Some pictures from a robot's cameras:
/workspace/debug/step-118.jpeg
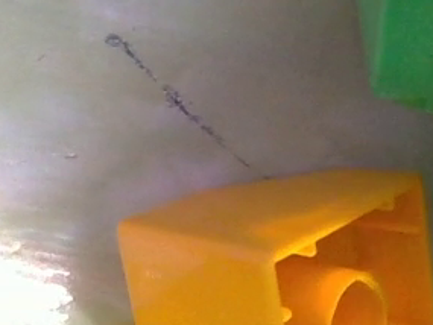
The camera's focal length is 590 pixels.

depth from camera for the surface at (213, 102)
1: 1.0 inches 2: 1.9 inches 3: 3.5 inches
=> 3
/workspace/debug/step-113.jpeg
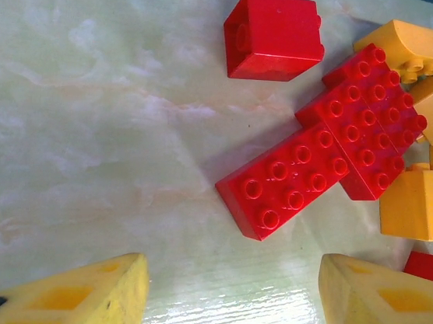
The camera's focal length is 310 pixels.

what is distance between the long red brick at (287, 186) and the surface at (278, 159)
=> 0.5 inches
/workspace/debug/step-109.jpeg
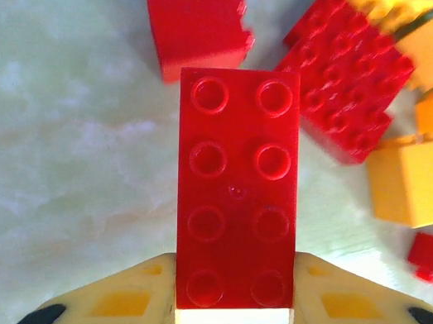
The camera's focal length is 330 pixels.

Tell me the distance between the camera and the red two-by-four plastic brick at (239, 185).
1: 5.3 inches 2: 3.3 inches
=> 2
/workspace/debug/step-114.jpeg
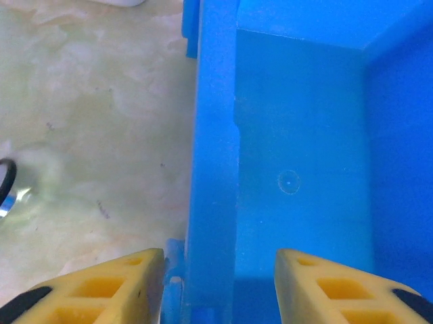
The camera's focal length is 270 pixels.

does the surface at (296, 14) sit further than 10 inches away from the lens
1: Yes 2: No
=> 2
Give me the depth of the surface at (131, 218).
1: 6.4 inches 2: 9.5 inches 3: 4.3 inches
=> 1
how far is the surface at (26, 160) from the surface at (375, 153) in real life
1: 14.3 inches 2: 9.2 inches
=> 2
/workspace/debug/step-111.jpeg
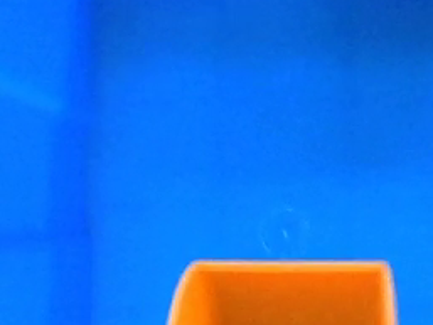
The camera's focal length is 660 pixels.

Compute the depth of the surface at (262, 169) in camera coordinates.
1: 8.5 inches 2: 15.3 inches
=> 1
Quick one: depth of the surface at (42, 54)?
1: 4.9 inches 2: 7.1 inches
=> 2
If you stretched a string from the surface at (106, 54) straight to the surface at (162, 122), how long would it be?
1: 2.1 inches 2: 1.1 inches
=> 2
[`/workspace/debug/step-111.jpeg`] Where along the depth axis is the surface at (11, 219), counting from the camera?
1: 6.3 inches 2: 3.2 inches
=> 1
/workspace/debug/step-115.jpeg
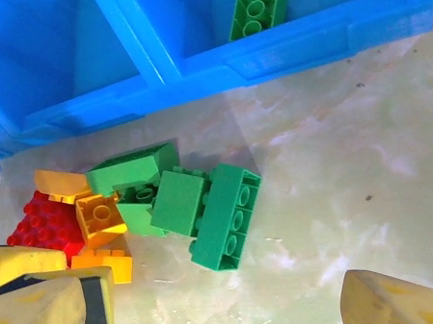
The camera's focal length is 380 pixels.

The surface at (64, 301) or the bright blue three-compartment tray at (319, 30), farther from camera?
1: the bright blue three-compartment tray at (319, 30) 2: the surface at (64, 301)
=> 1
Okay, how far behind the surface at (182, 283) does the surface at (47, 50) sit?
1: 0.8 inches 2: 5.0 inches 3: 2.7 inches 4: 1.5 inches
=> 3
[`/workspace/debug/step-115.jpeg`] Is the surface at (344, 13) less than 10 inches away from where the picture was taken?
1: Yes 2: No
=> 1
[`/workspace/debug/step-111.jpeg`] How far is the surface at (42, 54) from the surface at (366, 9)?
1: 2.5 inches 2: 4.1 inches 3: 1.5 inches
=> 2
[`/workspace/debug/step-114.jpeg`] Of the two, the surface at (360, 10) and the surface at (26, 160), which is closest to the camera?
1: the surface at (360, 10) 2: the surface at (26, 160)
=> 2
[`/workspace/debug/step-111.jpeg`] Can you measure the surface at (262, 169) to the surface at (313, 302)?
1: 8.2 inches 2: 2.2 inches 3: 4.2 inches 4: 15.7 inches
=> 3
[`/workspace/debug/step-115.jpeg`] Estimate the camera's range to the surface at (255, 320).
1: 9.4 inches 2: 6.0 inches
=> 1
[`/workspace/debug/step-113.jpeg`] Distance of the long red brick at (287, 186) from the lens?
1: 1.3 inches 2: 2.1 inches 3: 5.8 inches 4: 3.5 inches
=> 3
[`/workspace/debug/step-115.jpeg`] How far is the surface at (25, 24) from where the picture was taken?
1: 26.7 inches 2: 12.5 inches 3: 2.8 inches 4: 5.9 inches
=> 2
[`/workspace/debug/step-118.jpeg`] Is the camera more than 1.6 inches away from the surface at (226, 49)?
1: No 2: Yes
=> 2
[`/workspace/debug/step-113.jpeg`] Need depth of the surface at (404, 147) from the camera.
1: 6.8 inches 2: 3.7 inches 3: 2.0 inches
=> 1
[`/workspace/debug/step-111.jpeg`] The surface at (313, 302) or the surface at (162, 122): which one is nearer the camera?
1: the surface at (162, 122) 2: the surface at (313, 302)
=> 2
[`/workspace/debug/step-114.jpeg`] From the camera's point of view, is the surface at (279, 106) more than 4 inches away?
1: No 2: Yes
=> 2
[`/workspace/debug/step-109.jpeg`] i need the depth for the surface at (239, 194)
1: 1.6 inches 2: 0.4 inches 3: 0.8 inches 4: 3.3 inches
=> 4
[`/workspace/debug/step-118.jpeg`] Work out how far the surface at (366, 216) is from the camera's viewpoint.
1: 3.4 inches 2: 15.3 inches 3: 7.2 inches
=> 1
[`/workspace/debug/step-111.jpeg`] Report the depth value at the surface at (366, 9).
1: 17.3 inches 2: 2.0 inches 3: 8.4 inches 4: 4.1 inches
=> 3
